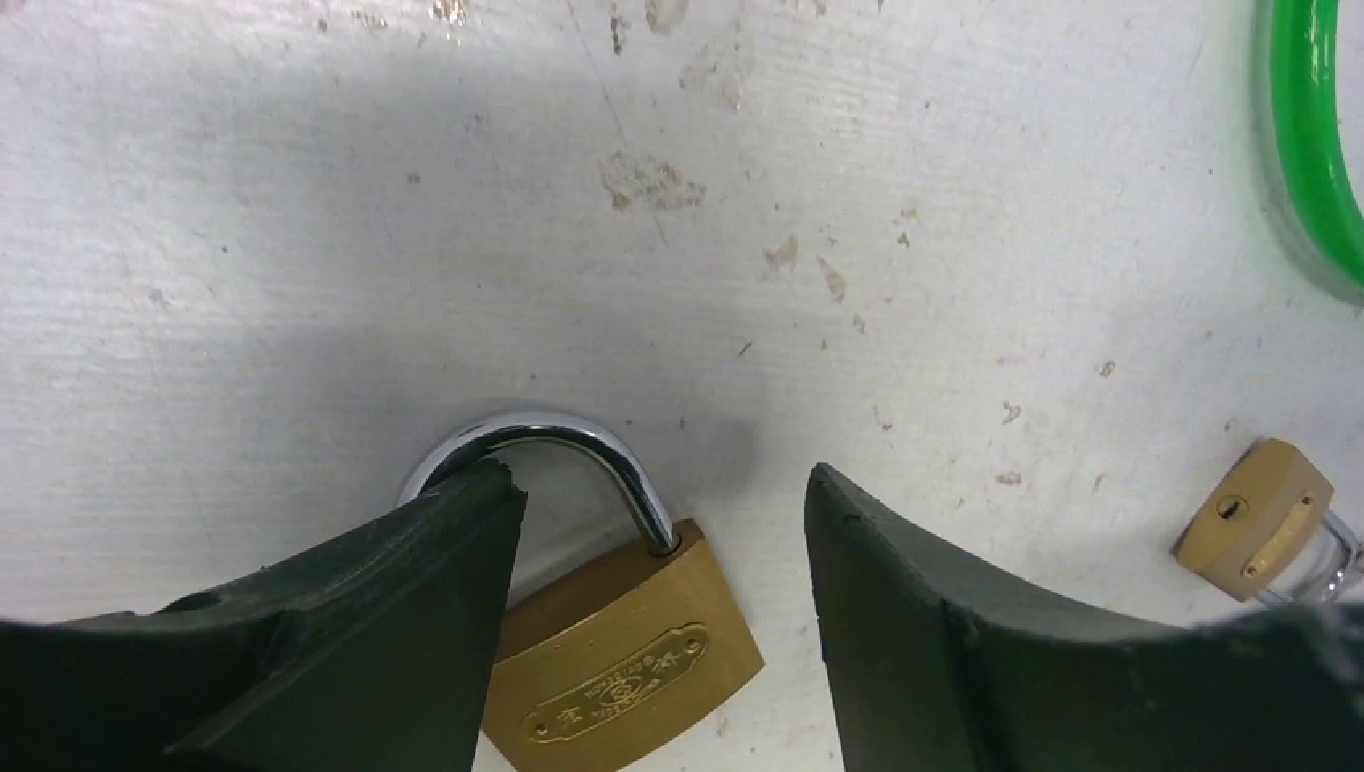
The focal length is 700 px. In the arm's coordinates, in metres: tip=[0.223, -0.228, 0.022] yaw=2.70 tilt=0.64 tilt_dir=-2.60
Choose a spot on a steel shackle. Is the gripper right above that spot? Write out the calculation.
Steel shackle: at (528, 425)
Where the gripper would land: (639, 454)
Gap right in the image ≈ -0.023 m
Gap up in the image ≈ 0.010 m
Image right, in the arm's axes = (cos(yaw), sin(yaw)) = (cos(2.70), sin(2.70)) = (-0.904, 0.427)
Image up, in the arm's axes = (-sin(yaw), cos(yaw)) = (-0.427, -0.904)
Move = gap right × image right + gap up × image up = -0.023 × (-0.904, 0.427) + 0.010 × (-0.427, -0.904) = (0.017, -0.019) m
Target = tip + move = (0.223, -0.228) + (0.017, -0.019) = (0.240, -0.247) m
Distance to move = √(0.017² + (-0.019)²) = 0.025 m
Lined up (within 0.02 m)? 0.025 ≥ 0.02, so no
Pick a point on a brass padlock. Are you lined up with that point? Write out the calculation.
Brass padlock: at (628, 650)
Where the gripper would land: (639, 454)
Gap right in the image ≈ -0.008 m
Gap up in the image ≈ -0.042 m
Image right, in the arm's axes = (cos(yaw), sin(yaw)) = (cos(2.70), sin(2.70)) = (-0.904, 0.427)
Image up, in the arm's axes = (-sin(yaw), cos(yaw)) = (-0.427, -0.904)
Move = gap right × image right + gap up × image up = -0.008 × (-0.904, 0.427) + (-0.042) × (-0.427, -0.904) = (0.025, 0.035) m
Target = tip + move = (0.223, -0.228) + (0.025, 0.035) = (0.248, -0.193) m
Distance to move = √(0.025² + 0.035²) = 0.043 m
Lined up (within 0.02 m)? 0.043 ≥ 0.02, so no
